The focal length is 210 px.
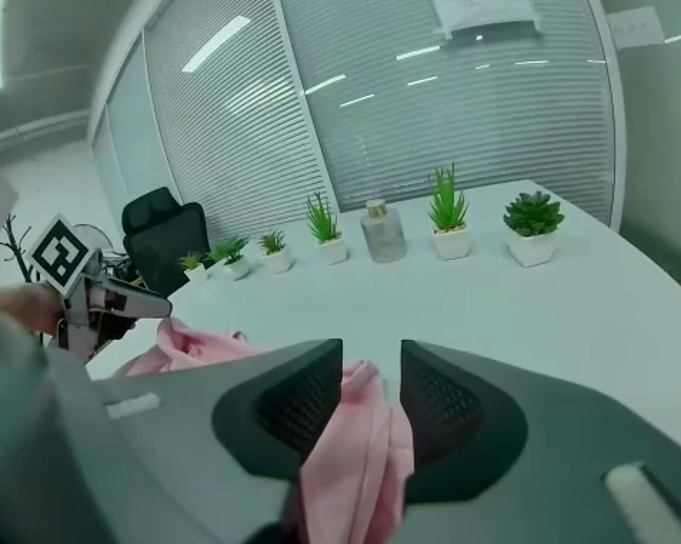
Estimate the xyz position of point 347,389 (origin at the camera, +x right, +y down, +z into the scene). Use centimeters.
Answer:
(0.4, 9.7, 17.3)

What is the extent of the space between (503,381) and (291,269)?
17.15 inches

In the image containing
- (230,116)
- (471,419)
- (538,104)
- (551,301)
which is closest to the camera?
(471,419)

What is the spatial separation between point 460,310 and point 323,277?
23.6 cm

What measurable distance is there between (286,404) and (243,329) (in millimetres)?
278

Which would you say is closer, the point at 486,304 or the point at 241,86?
the point at 486,304

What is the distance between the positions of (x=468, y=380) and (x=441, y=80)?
2.554 ft

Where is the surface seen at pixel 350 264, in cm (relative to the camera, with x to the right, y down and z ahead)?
(1.8, -1.3, 39.0)

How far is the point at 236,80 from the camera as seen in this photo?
69.2 centimetres

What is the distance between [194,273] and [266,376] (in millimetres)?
619

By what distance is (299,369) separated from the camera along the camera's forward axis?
8.4cm

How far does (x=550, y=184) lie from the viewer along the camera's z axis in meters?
0.478

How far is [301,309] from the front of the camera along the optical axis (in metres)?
0.318

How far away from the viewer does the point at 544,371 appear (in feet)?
0.384

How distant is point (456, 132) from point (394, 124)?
0.675 ft

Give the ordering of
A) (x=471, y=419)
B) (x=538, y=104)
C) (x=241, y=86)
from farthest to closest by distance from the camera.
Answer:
(x=241, y=86)
(x=538, y=104)
(x=471, y=419)

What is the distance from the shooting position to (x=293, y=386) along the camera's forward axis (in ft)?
0.262

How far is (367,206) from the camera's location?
0.338 meters

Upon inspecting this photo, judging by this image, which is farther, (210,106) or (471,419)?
(210,106)

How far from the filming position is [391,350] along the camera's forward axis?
0.203m

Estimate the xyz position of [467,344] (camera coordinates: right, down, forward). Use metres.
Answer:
(0.111, 0.069, 0.172)

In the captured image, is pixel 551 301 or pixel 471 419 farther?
pixel 551 301

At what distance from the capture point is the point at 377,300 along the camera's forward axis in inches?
10.92
